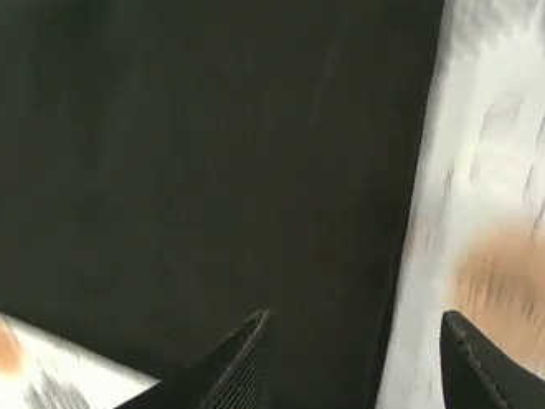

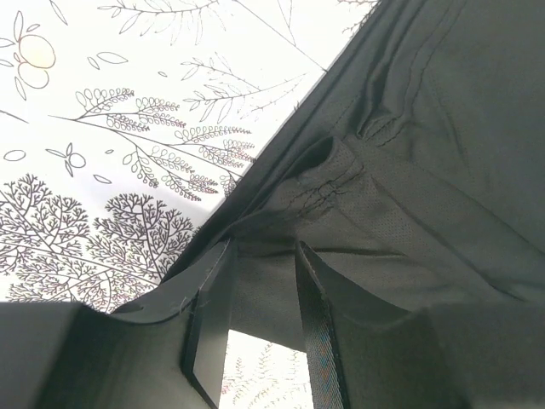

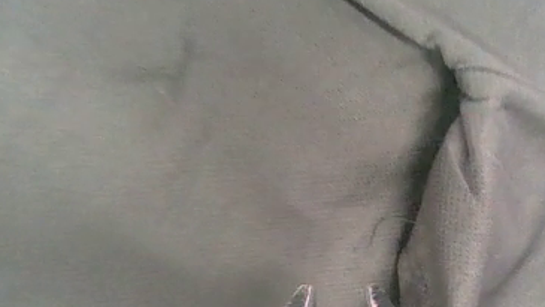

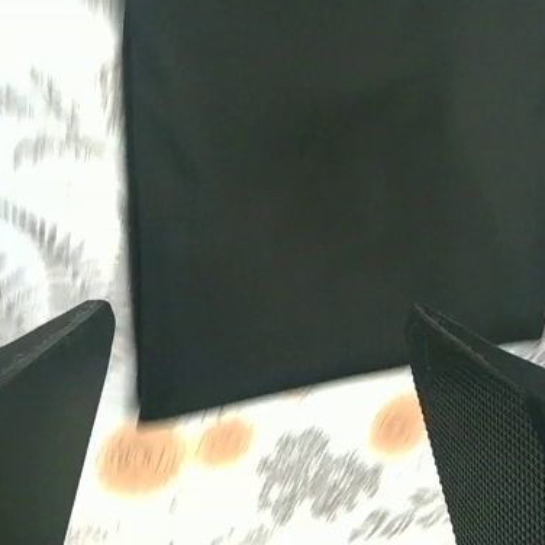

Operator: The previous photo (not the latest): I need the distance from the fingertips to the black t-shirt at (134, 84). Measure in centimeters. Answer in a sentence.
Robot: It measures 8.3 centimetres.
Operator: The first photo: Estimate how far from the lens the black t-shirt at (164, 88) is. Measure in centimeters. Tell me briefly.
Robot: 23.3 centimetres or so.
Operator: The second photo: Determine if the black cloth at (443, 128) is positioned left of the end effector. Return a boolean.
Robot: false
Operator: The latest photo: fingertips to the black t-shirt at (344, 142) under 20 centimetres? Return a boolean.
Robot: true
